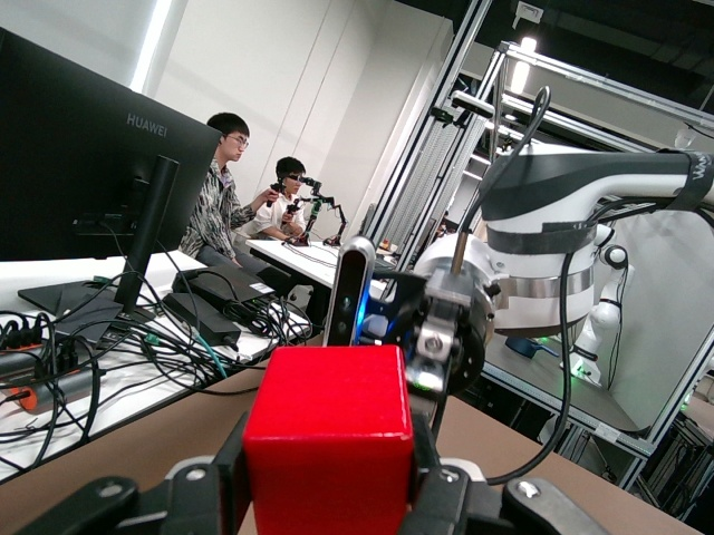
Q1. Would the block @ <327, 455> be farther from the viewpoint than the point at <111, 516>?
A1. yes

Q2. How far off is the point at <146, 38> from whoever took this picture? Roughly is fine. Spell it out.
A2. two hundred thirty-four centimetres

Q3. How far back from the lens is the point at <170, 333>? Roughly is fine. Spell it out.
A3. eighty-eight centimetres

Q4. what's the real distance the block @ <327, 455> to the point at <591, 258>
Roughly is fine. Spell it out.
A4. thirty-six centimetres

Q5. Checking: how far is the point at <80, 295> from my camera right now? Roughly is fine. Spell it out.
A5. eighty centimetres

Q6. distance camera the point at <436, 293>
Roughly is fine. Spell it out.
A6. thirty-three centimetres

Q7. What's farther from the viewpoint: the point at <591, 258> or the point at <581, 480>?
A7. the point at <581, 480>

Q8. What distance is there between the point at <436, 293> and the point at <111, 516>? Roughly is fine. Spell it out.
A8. twenty-six centimetres

